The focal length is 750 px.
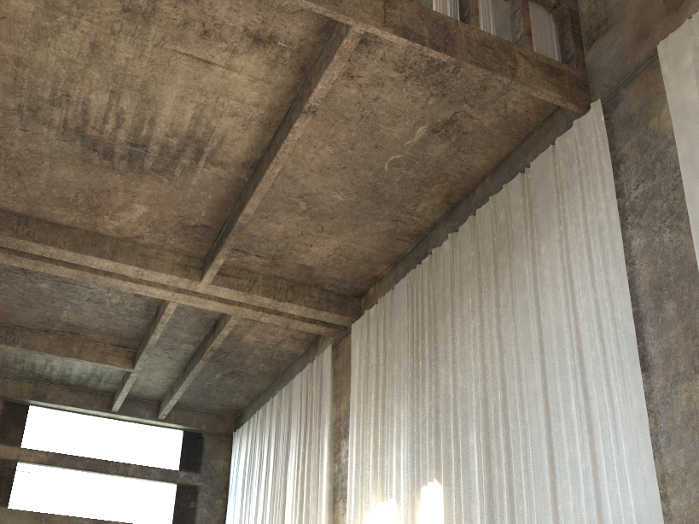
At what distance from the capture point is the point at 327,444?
52.7ft

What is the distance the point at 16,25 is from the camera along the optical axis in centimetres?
1046

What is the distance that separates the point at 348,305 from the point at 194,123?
604 cm

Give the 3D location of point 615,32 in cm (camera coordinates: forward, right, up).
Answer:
(1087, 362, 309)

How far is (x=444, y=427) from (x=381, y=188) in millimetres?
4319

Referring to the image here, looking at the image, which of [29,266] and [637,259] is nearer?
[637,259]

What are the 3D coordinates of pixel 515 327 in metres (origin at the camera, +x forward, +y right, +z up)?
(10.83, 2.38, -0.94)

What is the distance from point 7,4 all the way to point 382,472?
30.8 ft

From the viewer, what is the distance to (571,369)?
9443 mm

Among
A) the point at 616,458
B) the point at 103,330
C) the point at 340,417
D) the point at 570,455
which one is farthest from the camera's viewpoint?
the point at 103,330

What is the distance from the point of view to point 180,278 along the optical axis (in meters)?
15.2

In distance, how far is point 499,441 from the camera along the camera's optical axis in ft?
34.3

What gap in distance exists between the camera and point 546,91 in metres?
10.6

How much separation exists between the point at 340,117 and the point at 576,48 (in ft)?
11.6

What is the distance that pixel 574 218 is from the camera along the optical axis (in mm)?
10247

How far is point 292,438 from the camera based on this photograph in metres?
18.2

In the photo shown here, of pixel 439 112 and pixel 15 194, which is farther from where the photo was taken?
pixel 15 194

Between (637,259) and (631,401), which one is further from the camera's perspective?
(637,259)

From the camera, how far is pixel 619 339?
889cm

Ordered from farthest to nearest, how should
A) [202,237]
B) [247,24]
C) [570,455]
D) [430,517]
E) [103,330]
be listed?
1. [103,330]
2. [202,237]
3. [430,517]
4. [247,24]
5. [570,455]

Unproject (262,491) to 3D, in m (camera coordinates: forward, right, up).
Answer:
(19.36, -2.31, -6.08)

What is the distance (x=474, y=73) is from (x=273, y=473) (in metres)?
11.8

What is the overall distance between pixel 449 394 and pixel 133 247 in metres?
7.07
